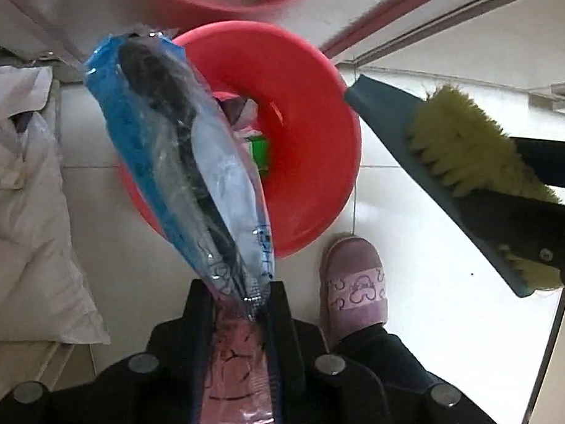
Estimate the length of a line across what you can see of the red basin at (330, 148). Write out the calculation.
True span ≈ 19.8 cm
Edge pixels: (240, 20), (334, 219)
Span in pixels = sqrt((334 - 240)^2 + (219 - 20)^2) = 220 px
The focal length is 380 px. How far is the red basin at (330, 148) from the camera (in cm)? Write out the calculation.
Distance = focal length * true span / span in pixels = 380 * 19.8 / 220 = 34.2 cm
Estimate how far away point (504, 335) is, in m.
0.662
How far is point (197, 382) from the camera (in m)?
0.073
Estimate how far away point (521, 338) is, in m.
0.678
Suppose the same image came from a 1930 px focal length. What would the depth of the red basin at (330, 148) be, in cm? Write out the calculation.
Distance = focal length * true span / span in pixels = 1930 * 19.8 / 220 = 173.7 cm
